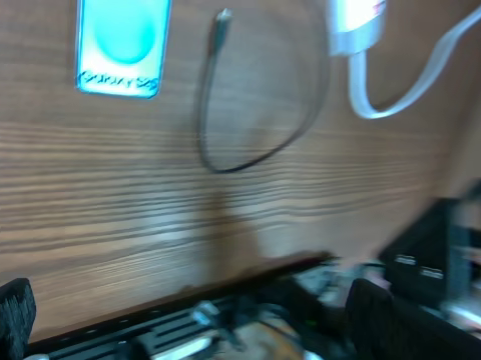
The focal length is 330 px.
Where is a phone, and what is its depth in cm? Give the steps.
Pixel: (123, 25)
Opposite edges: (76, 45), (165, 49)
Size in the image = √((165 − 76)² + (49 − 45)²) = 89 px
Physical size ≈ 7.3 cm
Depth = focal length × physical size / size in the image = 330 × 7.3 / 89 = 27.1 cm
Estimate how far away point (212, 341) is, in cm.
46.1
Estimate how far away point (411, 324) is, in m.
0.068
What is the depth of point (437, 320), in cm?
6.7
